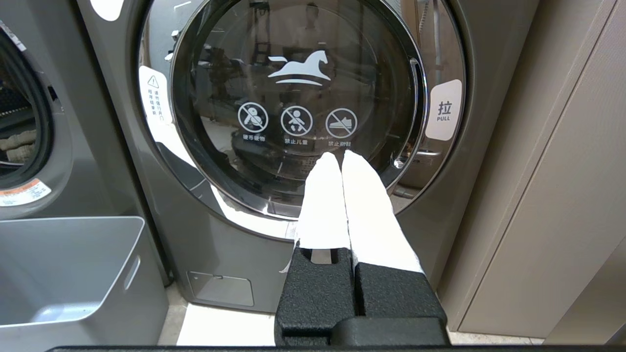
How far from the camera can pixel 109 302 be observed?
54.7 cm

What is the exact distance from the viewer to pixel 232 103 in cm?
52.3

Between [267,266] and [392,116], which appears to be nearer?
[392,116]

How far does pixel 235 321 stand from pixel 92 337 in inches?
13.52

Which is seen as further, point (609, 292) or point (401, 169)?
point (609, 292)

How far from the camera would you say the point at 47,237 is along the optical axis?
71.1cm

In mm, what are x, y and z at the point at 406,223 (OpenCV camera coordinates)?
(182, 94, 628)

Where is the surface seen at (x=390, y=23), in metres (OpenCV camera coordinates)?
(0.108, -0.217, 0.448)

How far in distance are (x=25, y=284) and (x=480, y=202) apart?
1059 millimetres

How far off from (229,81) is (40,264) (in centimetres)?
67.7

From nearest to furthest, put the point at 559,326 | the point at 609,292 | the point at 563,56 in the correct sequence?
the point at 563,56
the point at 609,292
the point at 559,326

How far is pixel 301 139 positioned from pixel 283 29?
0.570ft

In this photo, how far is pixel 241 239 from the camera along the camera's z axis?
2.229 ft

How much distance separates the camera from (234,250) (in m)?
0.700

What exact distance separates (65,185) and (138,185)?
0.138 metres

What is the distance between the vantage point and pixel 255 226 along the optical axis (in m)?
0.639

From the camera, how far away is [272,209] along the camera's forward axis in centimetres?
61.0

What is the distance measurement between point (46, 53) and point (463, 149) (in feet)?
2.347

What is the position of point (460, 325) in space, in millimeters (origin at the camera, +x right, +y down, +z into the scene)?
(361, 368, 774)

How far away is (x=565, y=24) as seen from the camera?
437 millimetres

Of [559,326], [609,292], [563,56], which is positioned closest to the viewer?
[563,56]

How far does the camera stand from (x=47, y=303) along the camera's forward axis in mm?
808
